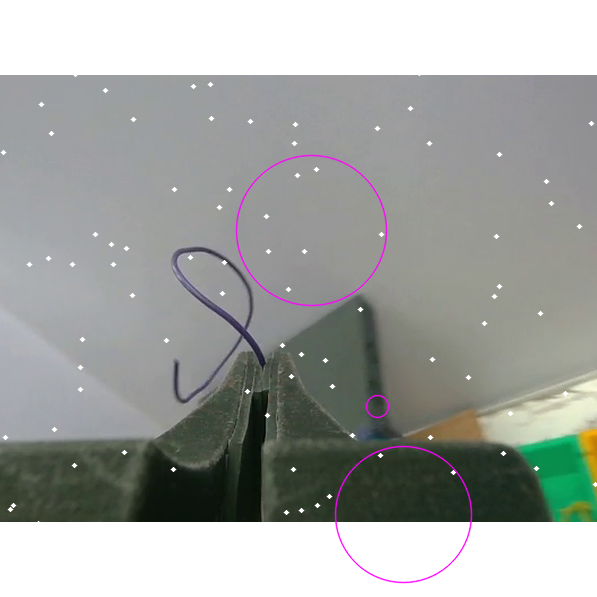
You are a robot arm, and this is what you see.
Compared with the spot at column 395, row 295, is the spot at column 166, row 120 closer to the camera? Yep.
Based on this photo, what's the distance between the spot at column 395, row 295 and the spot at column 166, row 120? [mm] 452
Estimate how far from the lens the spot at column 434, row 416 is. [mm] 895
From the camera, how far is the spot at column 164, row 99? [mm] 633
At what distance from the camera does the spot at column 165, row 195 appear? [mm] 718
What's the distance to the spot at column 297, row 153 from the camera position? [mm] 645
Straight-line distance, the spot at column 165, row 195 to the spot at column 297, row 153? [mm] 231
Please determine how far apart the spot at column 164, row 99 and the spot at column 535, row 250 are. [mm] 586
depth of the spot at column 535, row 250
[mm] 665
